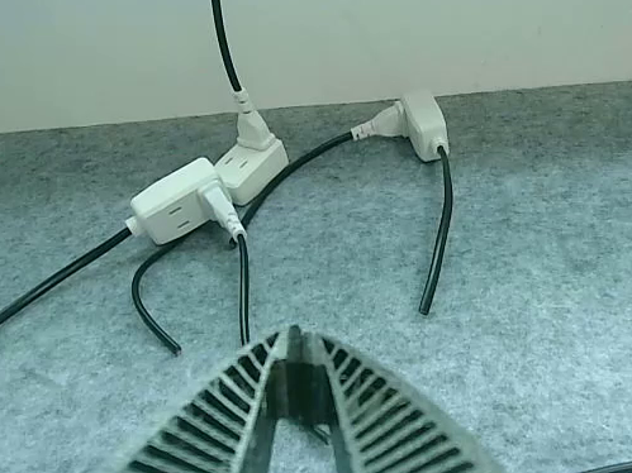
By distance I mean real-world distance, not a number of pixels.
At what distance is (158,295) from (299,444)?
0.386 feet

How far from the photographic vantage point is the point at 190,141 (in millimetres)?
421

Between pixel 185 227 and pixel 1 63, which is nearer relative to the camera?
pixel 185 227

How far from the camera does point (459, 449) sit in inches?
3.47

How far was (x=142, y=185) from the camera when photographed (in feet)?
1.26

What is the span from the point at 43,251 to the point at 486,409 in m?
0.26

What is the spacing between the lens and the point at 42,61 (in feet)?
1.42

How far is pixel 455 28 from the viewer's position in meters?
0.40

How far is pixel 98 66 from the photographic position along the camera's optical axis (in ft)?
1.42

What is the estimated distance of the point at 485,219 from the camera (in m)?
0.31

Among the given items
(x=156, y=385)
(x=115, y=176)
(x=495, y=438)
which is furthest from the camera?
(x=115, y=176)

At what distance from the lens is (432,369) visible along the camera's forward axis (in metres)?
0.24

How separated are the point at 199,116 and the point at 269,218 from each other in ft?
0.49

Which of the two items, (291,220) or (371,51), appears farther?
(371,51)

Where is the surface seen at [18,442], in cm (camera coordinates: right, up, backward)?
(-12.1, -8.4, -24.3)

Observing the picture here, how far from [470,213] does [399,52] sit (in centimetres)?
15.6

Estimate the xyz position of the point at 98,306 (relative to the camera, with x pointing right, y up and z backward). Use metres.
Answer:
(-0.110, -0.036, -0.299)
